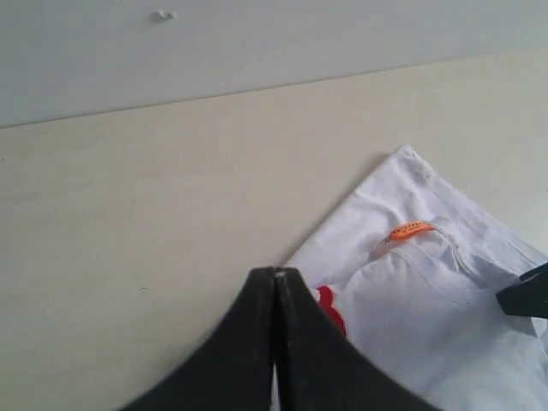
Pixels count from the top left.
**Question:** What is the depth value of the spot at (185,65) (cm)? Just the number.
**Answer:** 48.7

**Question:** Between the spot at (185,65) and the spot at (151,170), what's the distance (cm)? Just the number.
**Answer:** 12.8

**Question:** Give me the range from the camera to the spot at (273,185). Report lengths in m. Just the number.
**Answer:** 0.482

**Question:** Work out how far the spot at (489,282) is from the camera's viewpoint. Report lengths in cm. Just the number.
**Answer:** 42.5

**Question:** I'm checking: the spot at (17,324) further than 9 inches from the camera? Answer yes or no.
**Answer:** Yes.

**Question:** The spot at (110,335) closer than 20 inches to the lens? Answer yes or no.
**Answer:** Yes.

